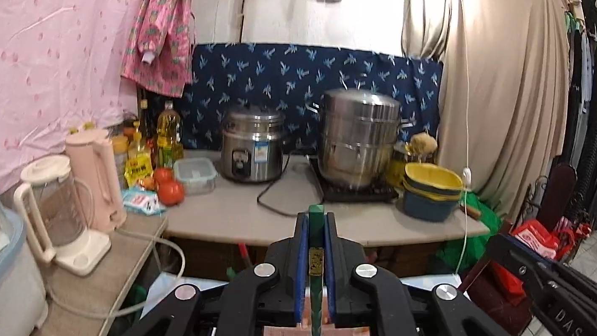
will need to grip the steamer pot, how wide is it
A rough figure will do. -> approximately 28 cm
